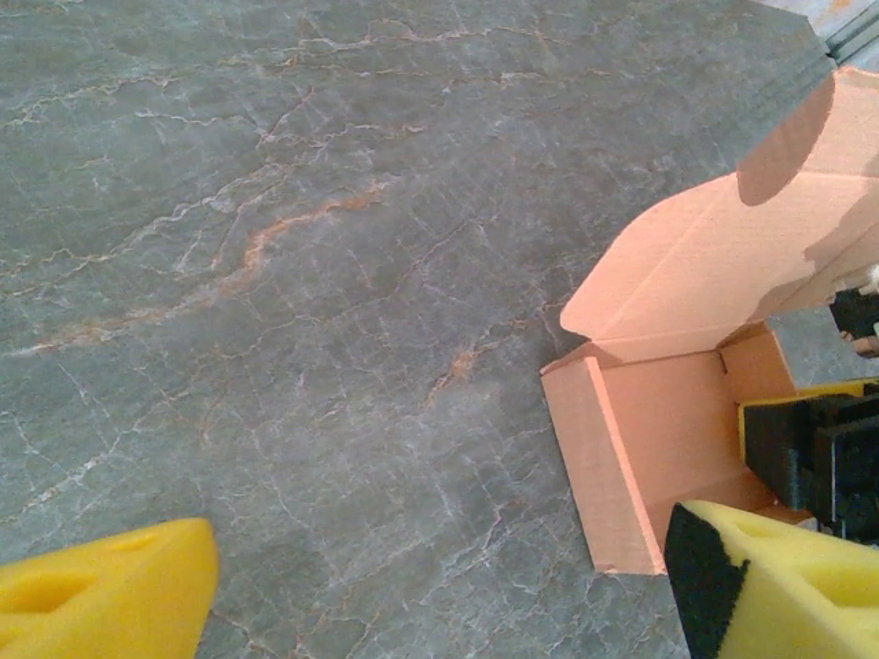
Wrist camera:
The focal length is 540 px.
What vertical correction in the tool frame aligns the tool tip with the box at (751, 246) in cm?
Answer:
0.6 cm up
Relative to my fingertips, how far to the side is the box in cm?
Answer:
13.0 cm to the right
What's the distance to the box from the camera position in cm?
Answer:
22.4 cm
